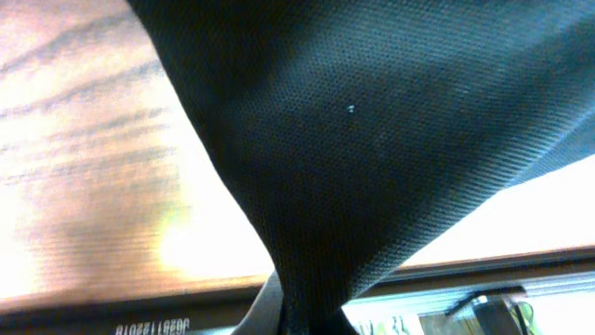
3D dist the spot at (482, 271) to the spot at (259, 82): 232 mm
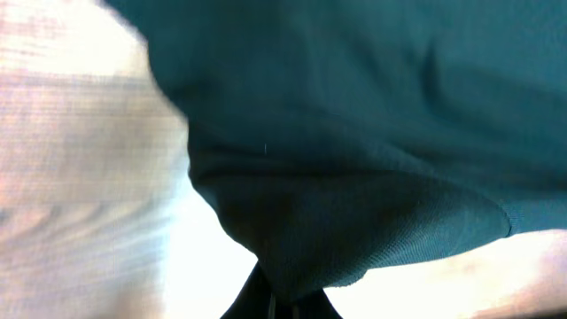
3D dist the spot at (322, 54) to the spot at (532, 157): 232 mm
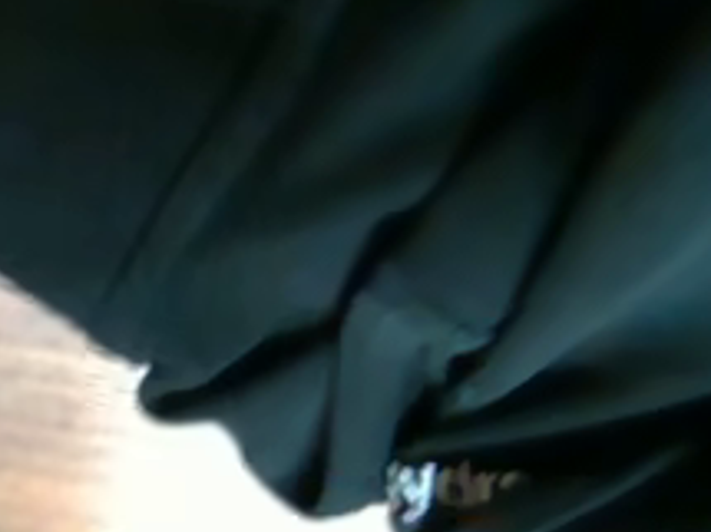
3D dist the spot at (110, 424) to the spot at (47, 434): 14 mm
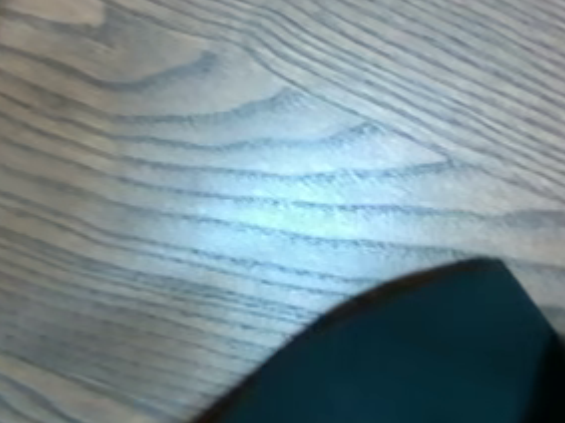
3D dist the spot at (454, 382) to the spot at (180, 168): 126 mm
